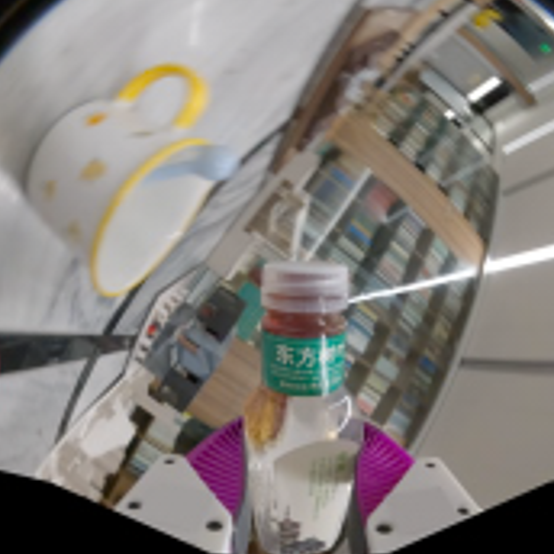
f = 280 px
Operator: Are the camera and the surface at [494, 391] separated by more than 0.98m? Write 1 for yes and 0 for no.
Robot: 1
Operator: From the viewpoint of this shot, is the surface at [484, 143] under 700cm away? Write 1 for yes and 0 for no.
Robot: 1
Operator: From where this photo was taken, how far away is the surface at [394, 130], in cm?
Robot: 323.7cm
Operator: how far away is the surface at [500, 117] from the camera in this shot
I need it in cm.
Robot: 443.9cm
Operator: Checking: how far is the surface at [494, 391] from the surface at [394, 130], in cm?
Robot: 344.8cm
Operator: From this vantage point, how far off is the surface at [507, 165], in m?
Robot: 3.637m
